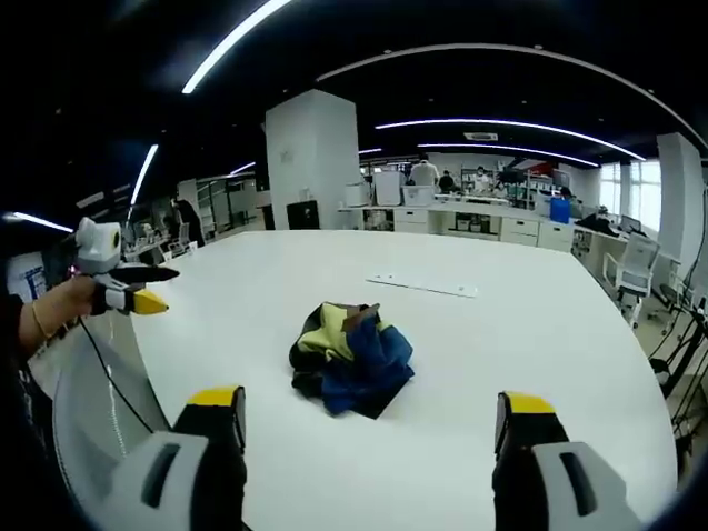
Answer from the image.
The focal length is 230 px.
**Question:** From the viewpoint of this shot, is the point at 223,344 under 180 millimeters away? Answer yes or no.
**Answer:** no

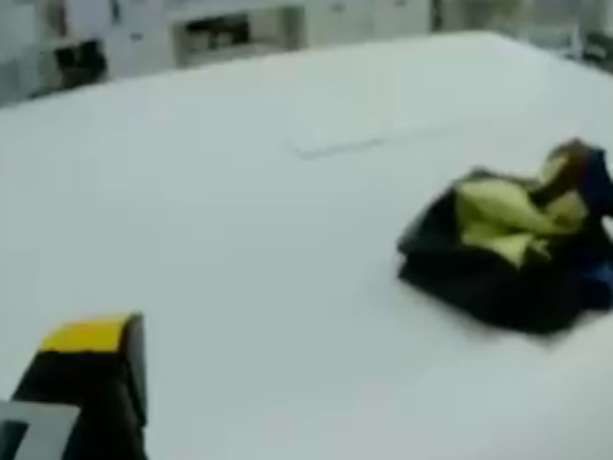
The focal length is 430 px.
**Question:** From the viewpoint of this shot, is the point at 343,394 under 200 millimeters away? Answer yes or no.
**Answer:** no

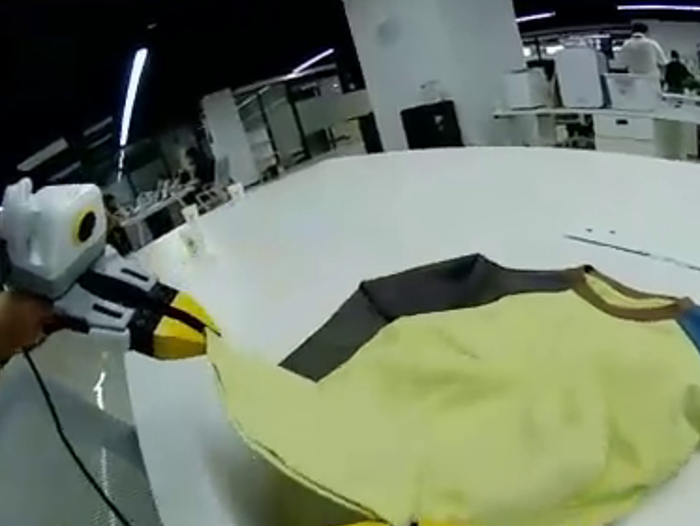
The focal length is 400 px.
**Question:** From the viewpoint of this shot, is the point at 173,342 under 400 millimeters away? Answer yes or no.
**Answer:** yes

